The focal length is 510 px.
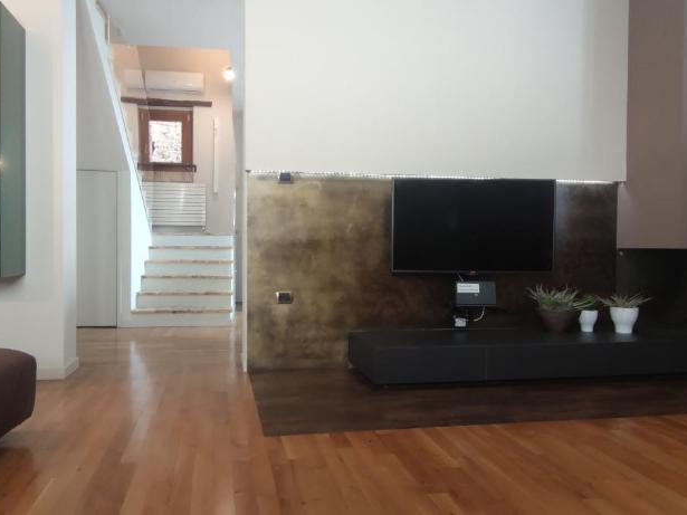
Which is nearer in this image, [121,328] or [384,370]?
[384,370]

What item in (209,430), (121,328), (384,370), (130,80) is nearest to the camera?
(209,430)

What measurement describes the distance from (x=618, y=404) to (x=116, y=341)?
4.39m

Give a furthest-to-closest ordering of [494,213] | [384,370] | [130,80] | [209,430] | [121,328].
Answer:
1. [130,80]
2. [121,328]
3. [494,213]
4. [384,370]
5. [209,430]

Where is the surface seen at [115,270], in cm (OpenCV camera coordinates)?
(-279, 16, 607)

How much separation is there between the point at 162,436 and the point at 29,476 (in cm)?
61

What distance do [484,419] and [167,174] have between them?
24.5ft

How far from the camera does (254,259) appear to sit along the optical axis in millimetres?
3782

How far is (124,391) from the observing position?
3.25 m

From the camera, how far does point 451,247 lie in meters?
3.90

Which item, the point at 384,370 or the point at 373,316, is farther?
the point at 373,316

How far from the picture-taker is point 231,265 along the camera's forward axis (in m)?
6.72

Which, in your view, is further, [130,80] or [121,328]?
[130,80]

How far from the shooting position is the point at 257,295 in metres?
3.79

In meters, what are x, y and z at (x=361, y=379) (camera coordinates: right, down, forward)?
(0.11, 0.86, 3.62)

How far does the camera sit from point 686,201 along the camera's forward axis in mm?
3831

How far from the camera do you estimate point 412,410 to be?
2.95 m

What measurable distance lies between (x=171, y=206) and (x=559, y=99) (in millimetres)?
6011

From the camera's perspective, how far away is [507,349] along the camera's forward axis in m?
3.50

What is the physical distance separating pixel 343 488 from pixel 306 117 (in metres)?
2.64

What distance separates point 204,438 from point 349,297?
175cm

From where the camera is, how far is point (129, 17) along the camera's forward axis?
5.18 meters

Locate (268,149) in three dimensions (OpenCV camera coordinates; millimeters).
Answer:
(-557, -791, 3724)
